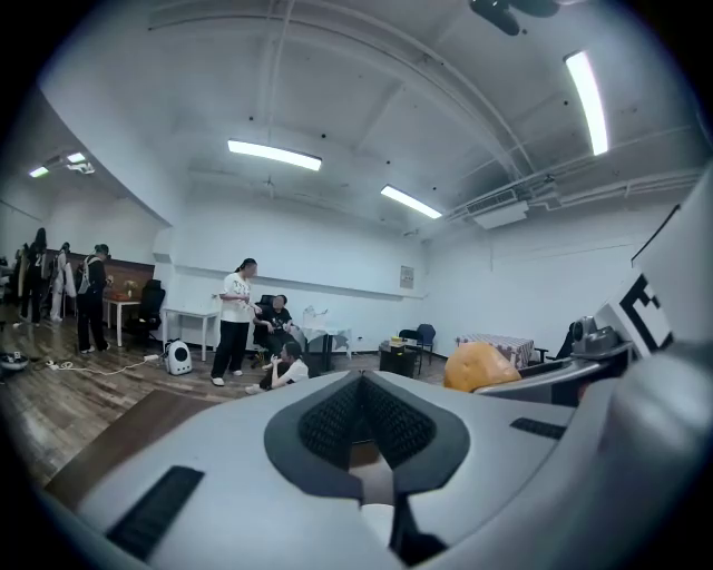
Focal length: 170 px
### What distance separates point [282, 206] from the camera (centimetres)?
331.5 centimetres

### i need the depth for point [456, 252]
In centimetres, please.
405.8 centimetres

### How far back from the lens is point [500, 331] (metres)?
2.862 metres

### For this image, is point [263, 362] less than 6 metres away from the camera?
yes

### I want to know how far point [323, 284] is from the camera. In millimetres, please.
3654 millimetres

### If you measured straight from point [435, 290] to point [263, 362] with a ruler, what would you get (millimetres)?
4427 millimetres

